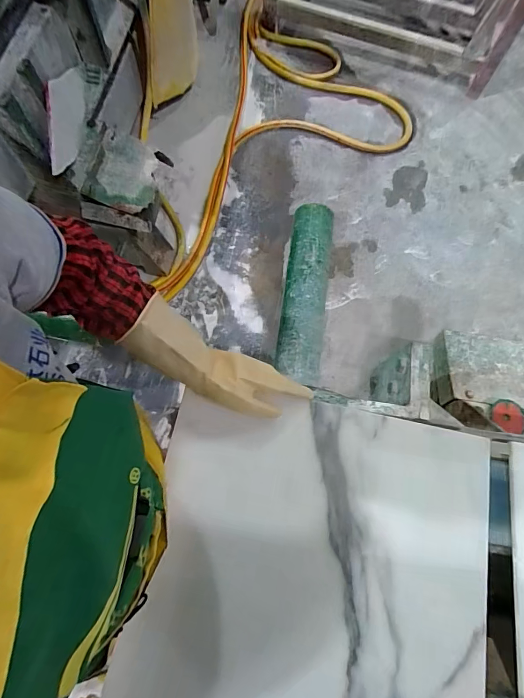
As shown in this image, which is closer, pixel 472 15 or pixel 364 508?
pixel 364 508

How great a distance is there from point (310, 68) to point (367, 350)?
131.3 centimetres

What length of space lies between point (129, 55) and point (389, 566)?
180.3cm

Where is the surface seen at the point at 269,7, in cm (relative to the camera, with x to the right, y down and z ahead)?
(3.2, -151.3, 165.2)

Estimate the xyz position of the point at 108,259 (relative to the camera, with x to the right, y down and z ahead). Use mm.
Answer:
(-162, -95, 394)

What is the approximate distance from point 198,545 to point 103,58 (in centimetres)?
136.3

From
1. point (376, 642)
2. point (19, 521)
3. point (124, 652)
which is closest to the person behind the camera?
point (19, 521)

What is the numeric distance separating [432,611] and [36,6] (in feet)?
4.884

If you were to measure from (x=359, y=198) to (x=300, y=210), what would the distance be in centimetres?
88.5

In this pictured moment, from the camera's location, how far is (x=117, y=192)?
3.618 ft

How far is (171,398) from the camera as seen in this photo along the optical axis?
1.279 meters

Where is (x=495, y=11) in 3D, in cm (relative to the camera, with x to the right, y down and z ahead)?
(95.7, -138.4, 152.8)

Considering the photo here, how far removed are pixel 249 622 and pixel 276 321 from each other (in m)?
1.037

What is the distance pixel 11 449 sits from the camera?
0.219 m

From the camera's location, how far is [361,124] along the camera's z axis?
5.435 ft

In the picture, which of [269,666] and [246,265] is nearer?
[269,666]

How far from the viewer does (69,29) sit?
3.358 ft

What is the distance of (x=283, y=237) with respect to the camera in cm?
150.8

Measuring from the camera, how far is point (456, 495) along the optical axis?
0.520m

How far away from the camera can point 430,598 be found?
0.486m

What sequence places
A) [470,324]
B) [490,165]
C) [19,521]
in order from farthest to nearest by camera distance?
[490,165], [470,324], [19,521]

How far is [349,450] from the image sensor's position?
53.2 cm

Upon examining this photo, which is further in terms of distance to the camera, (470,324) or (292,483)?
(470,324)
